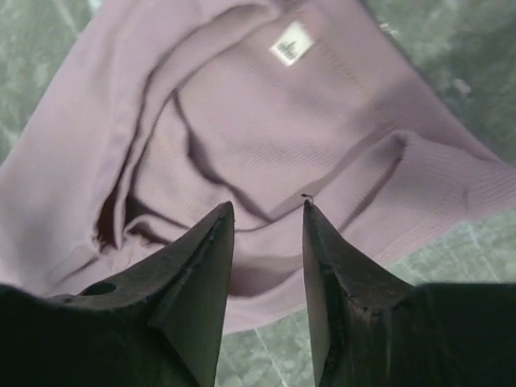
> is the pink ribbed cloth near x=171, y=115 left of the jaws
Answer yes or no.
Yes
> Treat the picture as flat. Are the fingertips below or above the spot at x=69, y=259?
Above
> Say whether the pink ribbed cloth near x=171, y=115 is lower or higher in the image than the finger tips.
Higher
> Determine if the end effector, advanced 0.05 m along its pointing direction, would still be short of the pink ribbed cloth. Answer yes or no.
Yes
